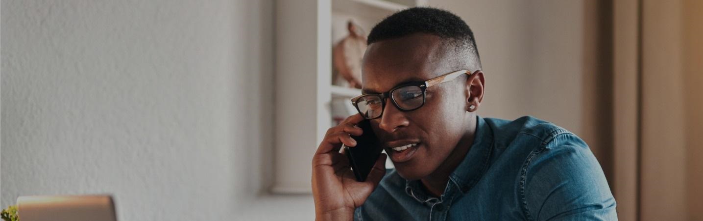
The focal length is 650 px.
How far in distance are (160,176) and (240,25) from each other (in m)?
0.55

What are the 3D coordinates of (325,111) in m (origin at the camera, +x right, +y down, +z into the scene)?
(-0.09, 0.00, 2.15)

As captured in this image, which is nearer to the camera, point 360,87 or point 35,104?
point 35,104

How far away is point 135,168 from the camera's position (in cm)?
182

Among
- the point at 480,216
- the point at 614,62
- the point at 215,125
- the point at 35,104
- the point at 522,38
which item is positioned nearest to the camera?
the point at 480,216

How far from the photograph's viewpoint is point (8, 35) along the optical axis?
1.56m

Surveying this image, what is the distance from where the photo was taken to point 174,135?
1.92 metres

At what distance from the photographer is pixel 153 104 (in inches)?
73.3

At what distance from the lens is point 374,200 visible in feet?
5.31

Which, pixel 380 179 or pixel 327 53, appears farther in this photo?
pixel 327 53

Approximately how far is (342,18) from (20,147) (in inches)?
45.4

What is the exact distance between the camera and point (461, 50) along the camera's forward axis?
1448mm

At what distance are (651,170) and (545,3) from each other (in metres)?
0.99

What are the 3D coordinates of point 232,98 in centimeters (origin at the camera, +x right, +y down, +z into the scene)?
(-38, -4, 208)

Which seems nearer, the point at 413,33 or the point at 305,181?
the point at 413,33

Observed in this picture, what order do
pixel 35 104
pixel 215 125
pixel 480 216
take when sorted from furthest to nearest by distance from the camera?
pixel 215 125
pixel 35 104
pixel 480 216

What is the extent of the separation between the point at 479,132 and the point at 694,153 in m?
1.41

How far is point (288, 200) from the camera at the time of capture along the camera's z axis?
2195 mm

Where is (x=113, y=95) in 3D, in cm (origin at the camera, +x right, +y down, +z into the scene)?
(-65, -4, 177)

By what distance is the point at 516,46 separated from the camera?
3197mm

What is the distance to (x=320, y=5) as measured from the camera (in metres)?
2.12

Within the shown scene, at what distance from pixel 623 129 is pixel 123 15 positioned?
197cm

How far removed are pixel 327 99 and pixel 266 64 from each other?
24 cm
